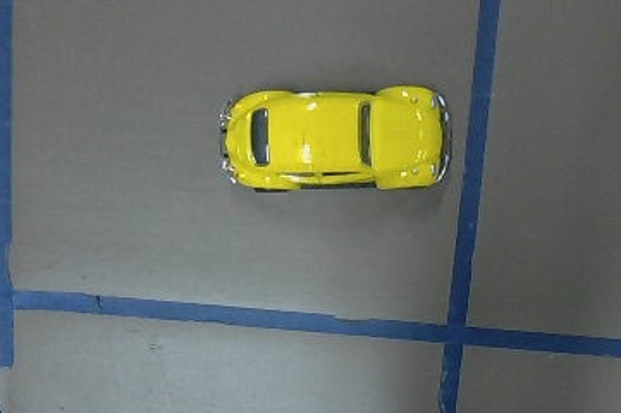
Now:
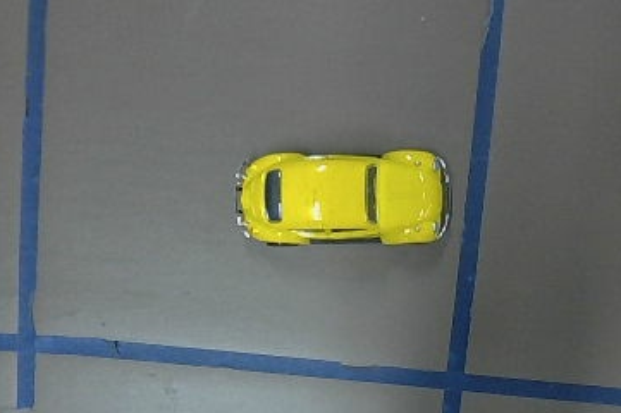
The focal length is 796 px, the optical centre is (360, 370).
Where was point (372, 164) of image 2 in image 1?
[365, 101]
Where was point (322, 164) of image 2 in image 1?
[312, 102]
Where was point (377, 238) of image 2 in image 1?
[372, 182]
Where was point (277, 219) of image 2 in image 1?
[265, 162]
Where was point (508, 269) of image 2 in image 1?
[511, 214]
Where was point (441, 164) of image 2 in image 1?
[440, 101]
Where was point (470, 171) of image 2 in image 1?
[471, 108]
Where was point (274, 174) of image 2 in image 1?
[260, 114]
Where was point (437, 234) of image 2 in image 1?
[436, 177]
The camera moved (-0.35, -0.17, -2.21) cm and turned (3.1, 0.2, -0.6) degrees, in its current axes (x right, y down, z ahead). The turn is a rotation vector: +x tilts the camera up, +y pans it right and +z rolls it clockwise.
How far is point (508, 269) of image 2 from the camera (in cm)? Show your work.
Match in image 1: (511, 214)
Lens distortion: small
Without the rotation = (511, 214) rotated by (-3.1, -0.2, 0.6) degrees = (508, 260)
Shift in y = 260 - 269 = -9 px, too small to triangulate
Depth by eye ~ 43.9 cm
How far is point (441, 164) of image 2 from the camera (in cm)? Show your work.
Match in image 1: (440, 101)
Lens distortion: small
Without the rotation = (440, 101) rotated by (-3.1, -0.2, 0.6) degrees = (438, 149)
Shift in y = 149 - 164 = -15 px
Pixels from centre = 149 - 370 = -221 px
Depth = (focal length * move down - pixels from centre * move ahead) / shift = (796 * (-0.17) - (-221) * (-2.21)) / (-15) = (-135.32 - 488.41) / (-15) = -623.73 / (-15) = 41.6 cm
